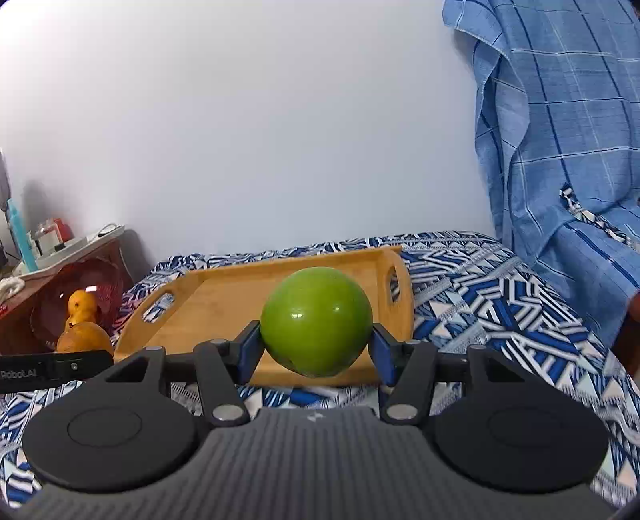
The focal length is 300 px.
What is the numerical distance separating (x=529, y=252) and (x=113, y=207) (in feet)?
3.46

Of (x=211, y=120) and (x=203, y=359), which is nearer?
(x=203, y=359)

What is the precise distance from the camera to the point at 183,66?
561 mm

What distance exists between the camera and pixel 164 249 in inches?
30.06

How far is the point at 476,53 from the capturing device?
1.386ft

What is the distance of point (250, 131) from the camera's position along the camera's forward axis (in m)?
0.61

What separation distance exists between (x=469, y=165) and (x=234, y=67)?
57.0 cm

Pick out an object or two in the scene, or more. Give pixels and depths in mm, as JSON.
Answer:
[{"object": "green apple", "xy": [316, 320], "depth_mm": 115}]

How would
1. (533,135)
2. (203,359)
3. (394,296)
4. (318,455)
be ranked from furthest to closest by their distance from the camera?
(533,135)
(394,296)
(203,359)
(318,455)

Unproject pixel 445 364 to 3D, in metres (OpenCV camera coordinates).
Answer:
(0.042, 0.035, 0.085)

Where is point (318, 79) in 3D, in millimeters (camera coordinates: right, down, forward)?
(3, -374, 553)

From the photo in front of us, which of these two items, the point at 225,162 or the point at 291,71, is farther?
the point at 225,162

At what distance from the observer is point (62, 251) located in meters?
0.50

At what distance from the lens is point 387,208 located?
2.112 ft

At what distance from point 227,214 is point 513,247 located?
0.67 m

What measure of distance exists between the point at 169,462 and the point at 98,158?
0.95 meters

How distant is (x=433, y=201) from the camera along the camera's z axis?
62.4 centimetres

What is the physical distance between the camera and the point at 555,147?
1.367 ft
